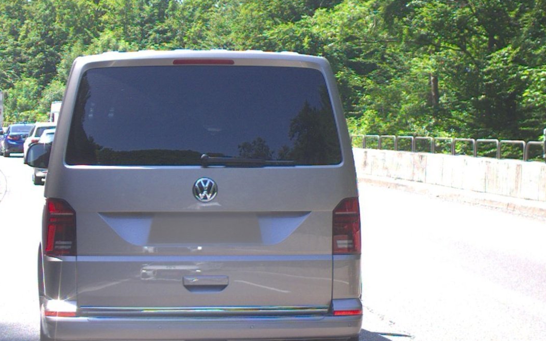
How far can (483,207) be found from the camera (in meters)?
33.2

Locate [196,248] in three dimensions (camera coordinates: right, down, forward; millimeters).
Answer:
(-401, 409, 9265)

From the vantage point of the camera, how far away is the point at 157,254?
30.7ft

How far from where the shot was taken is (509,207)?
109 feet

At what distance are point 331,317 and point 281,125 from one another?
3.46 feet

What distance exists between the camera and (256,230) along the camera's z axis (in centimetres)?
939

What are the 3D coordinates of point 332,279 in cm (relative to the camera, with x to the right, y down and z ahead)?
(31, 57, 941)

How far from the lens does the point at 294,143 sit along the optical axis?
934 centimetres

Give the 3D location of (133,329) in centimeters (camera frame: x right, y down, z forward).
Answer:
(-74, 83, 930)

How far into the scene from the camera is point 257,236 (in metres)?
9.38

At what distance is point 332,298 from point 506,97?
172ft

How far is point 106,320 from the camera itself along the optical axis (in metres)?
9.34

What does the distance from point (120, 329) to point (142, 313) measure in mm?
147

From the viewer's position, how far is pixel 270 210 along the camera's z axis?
9.38m

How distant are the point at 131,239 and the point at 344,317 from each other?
1206 mm

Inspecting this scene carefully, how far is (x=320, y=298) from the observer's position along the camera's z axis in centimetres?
943

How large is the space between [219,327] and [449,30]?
52973mm

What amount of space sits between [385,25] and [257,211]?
5868 cm
